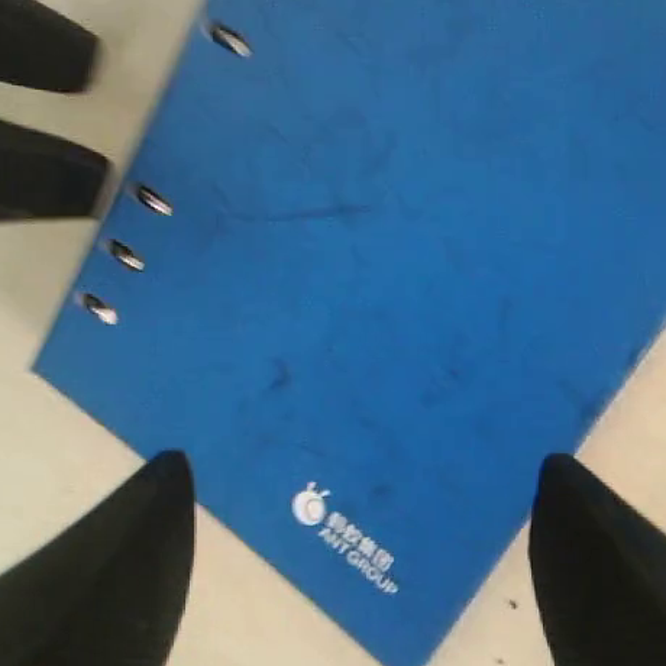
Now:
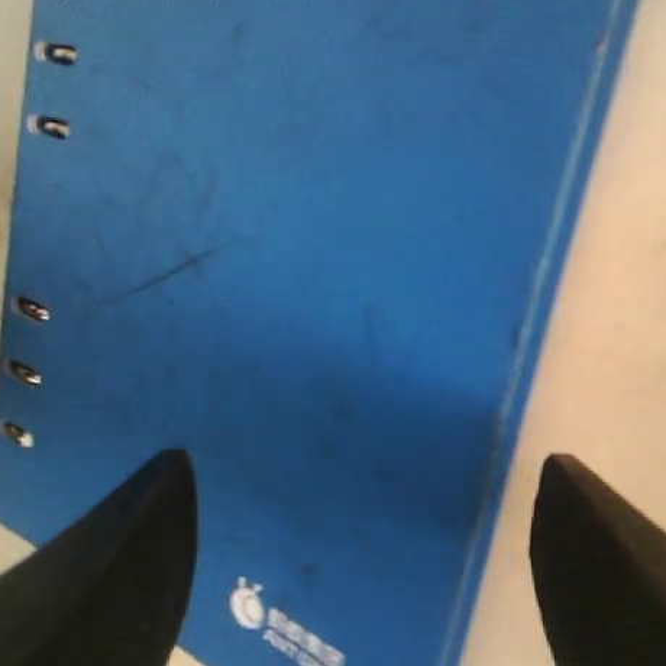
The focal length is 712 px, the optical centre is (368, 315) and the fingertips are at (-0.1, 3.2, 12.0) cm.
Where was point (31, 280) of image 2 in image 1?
[159, 171]
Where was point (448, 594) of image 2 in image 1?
[500, 537]
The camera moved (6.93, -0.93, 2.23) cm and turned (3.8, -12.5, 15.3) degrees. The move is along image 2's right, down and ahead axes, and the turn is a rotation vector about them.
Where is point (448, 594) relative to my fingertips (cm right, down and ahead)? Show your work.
In image 1: (500, 537)
Lens distortion: small
Without the rotation = (500, 537) rotated by (-3.8, 12.5, -15.3) degrees = (742, 540)
Shift in x = 742 - 448 = 294 px
Pixels from centre = 742 - 368 = 374 px
Depth = (focal length × move right - pixels from centre × move ahead) / shift = (712 × 6.93 - 374 × 2.23) / 294 = (4934.16 - 834.02) / 294 = 4100.14 / 294 = 13.9 cm
Right of the camera = (x - centre x) × depth / focal length = (448 - 368) × 13.9 / 712 = 1.6 cm
Down from the camera = (y - centre y) × depth / focal length = (594 - 315) × 13.9 / 712 = 5.4 cm
From the fingertips = (right, down, depth) - fingertips = (1.6, 5.4, 13.9) - (-0.1, 3.2, 12.0) = (1.7, 2.2, 1.9) cm
Would the fingertips close on that exact spot? no
